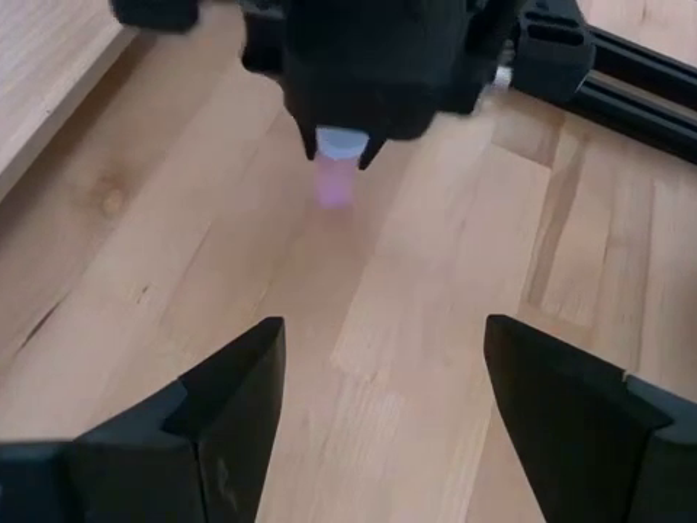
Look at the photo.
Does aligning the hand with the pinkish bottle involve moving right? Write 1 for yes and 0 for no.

0

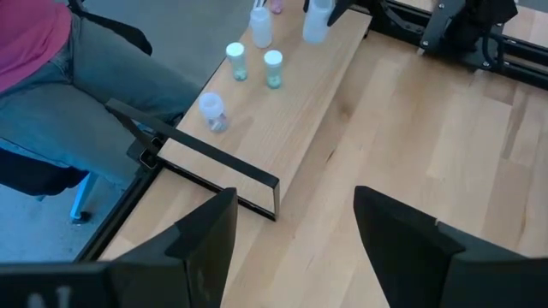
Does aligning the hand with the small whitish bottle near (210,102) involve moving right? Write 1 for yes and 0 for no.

0

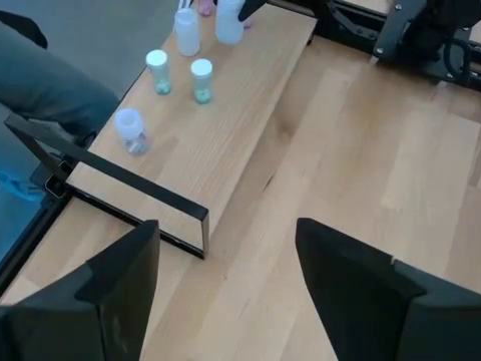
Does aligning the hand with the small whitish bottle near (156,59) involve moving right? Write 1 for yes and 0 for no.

0

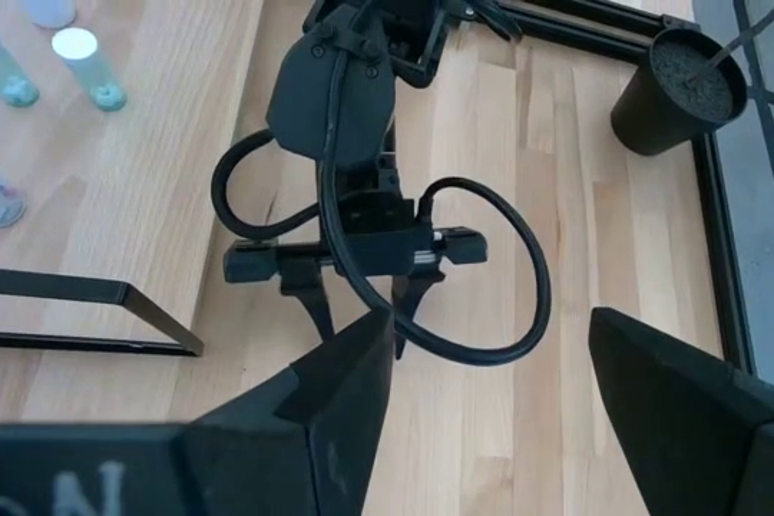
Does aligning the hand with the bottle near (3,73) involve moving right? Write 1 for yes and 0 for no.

0

